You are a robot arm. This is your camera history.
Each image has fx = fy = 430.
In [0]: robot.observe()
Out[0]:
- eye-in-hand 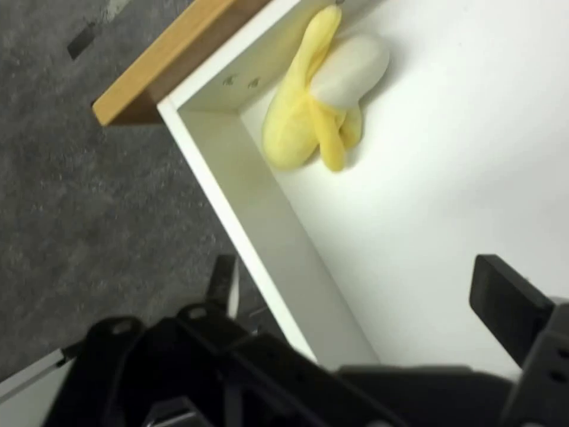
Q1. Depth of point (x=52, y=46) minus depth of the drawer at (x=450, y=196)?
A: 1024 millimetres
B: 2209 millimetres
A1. A

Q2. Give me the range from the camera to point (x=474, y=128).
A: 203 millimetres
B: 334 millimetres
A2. B

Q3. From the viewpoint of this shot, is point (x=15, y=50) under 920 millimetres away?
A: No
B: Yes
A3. A

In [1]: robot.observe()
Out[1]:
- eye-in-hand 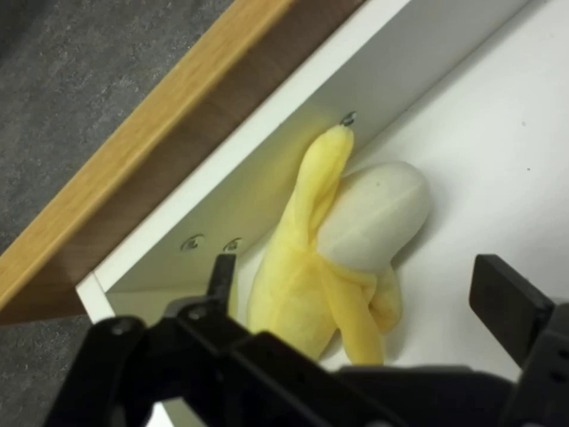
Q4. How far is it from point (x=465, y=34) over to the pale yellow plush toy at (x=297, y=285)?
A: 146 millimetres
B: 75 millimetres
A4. A

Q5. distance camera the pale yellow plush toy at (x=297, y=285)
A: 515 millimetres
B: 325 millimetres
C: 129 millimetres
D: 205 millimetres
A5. D

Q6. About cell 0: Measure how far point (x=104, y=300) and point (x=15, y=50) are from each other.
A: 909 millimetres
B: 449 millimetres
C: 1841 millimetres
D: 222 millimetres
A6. A

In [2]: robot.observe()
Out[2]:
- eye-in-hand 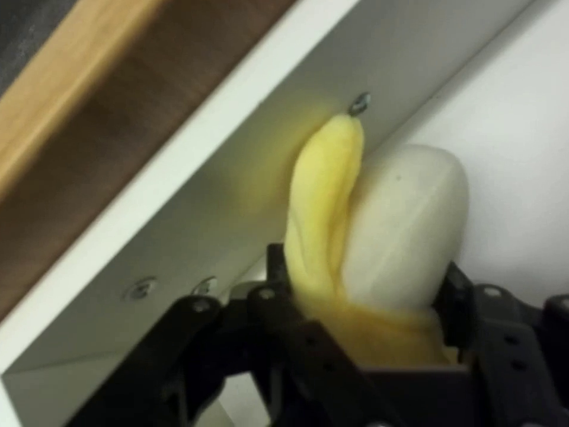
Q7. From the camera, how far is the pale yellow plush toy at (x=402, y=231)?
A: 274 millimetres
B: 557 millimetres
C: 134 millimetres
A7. C

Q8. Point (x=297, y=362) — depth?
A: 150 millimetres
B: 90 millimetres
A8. B

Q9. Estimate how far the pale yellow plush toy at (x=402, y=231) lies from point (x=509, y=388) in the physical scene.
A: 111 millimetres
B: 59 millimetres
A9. B

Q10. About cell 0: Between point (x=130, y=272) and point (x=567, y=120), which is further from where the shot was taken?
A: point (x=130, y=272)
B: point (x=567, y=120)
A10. A

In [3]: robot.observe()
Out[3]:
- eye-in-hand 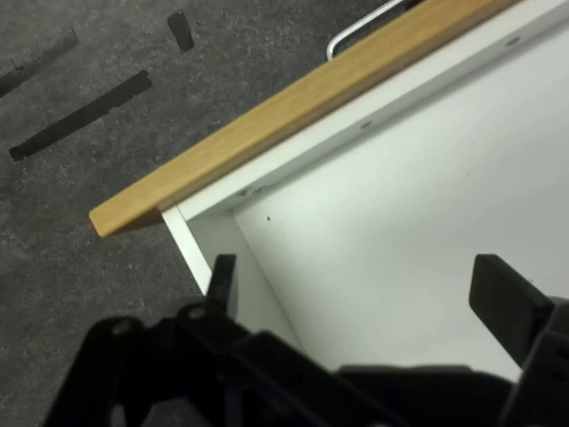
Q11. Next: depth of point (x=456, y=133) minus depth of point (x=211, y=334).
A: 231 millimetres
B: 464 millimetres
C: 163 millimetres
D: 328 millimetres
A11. A

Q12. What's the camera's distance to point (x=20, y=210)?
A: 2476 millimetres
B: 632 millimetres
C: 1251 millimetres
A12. C

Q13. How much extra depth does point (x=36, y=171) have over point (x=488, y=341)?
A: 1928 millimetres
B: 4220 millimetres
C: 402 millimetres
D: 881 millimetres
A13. D

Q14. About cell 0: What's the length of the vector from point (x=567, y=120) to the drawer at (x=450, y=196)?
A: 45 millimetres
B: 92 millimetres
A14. B

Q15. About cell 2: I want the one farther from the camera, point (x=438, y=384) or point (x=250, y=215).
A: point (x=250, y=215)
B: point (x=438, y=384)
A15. A

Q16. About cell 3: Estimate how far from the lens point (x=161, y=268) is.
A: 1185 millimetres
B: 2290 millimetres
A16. A

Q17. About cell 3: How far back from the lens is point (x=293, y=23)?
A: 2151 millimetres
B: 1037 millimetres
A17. B

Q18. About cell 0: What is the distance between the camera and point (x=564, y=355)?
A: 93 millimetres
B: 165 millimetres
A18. A

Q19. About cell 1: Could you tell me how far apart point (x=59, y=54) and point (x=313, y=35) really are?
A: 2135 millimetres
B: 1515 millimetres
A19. B

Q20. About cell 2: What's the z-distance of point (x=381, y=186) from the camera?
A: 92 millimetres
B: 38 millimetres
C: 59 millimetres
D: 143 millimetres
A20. D

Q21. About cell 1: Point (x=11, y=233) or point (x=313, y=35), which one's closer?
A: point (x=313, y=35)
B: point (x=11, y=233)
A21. A

